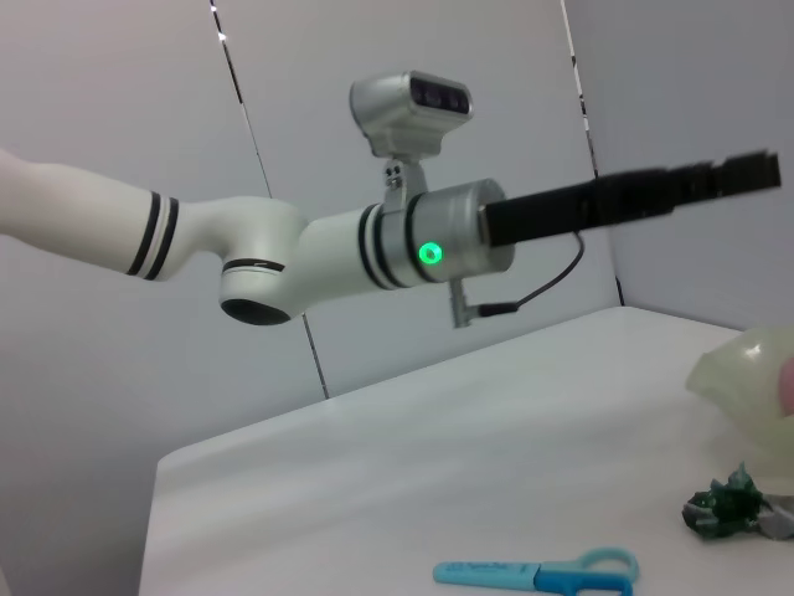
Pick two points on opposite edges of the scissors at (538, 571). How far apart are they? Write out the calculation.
Actual size: about 12.2 cm
Endpoints: (433, 571), (638, 571)
Size in pixels = 638 - 433 = 205 px
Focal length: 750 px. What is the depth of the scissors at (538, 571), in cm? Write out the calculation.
Distance from the camera = focal length * actual size / size in pixels = 750 * 12.2 / 205 = 44.6 cm
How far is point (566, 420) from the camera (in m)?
0.658
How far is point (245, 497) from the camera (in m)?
0.668
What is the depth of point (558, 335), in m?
0.910
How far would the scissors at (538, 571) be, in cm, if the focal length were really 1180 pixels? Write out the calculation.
Distance from the camera = focal length * actual size / size in pixels = 1180 * 12.2 / 205 = 70.2 cm
